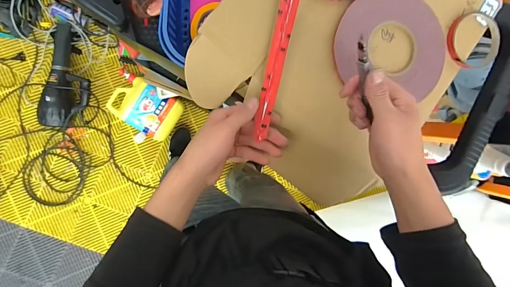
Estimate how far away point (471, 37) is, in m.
0.48
